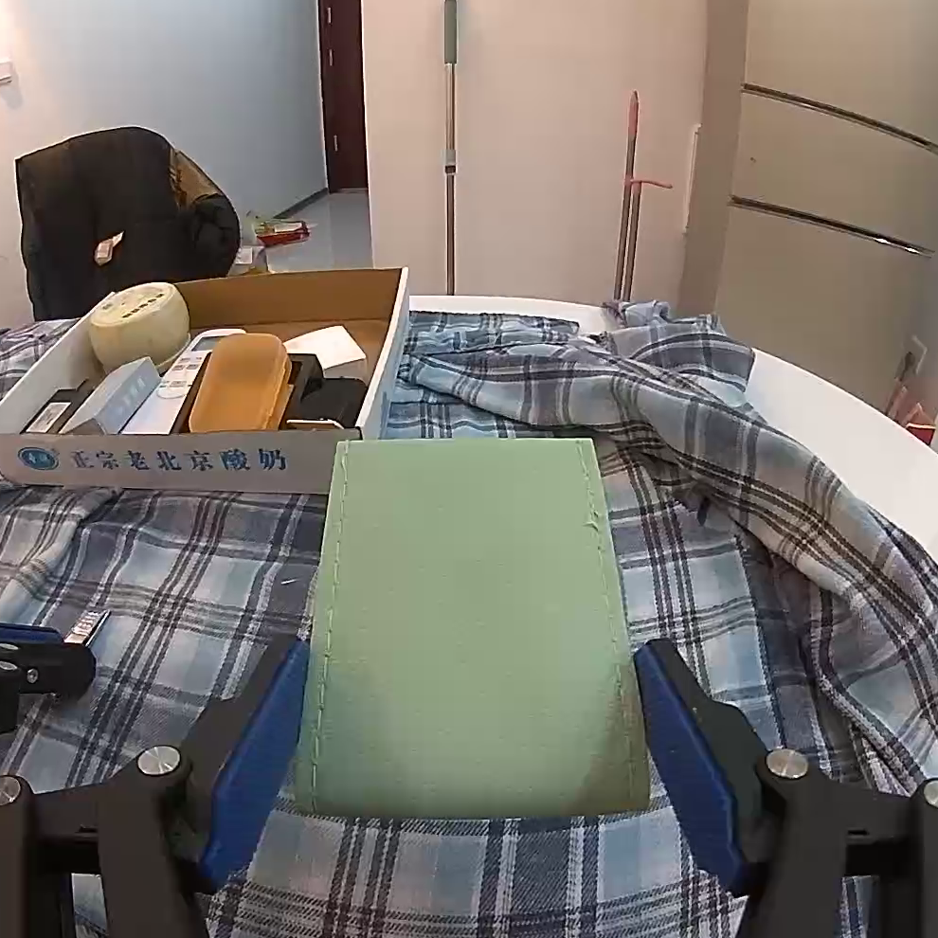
What's the actual width across the green case? A rough figure will do. Roughly 68 millimeters.
which one closer to camera, the cardboard box at pixel column 366, row 299 or the green case? The green case.
